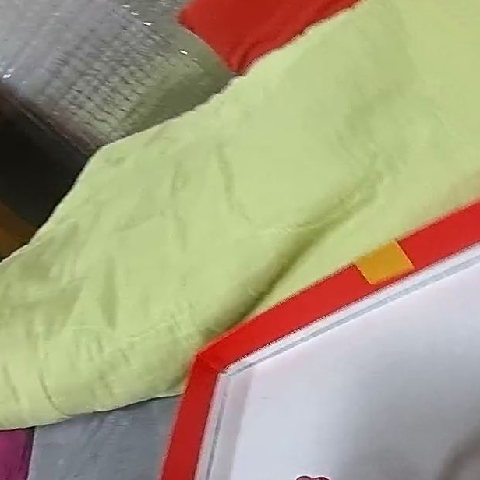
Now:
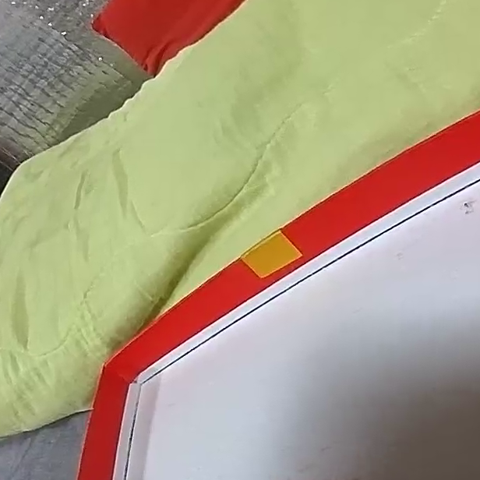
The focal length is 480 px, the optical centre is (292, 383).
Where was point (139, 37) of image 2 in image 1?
[225, 35]
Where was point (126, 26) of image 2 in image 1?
[212, 22]
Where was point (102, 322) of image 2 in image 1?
[199, 311]
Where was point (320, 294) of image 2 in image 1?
[427, 304]
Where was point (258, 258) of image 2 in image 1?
[370, 265]
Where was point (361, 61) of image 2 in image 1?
[474, 86]
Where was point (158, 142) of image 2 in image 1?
[267, 141]
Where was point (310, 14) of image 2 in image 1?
[421, 33]
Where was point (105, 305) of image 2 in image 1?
[203, 295]
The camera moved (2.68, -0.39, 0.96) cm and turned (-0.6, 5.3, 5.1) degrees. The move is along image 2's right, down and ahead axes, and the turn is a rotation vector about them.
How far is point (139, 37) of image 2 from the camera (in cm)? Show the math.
Same point in image 1: (225, 35)
Lens distortion: too large to triangulate
Depth by eye ≈ 55.8 cm
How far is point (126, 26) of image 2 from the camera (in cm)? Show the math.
Same point in image 1: (212, 22)
Lens distortion: too large to triangulate
Depth by eye ≈ 54.5 cm
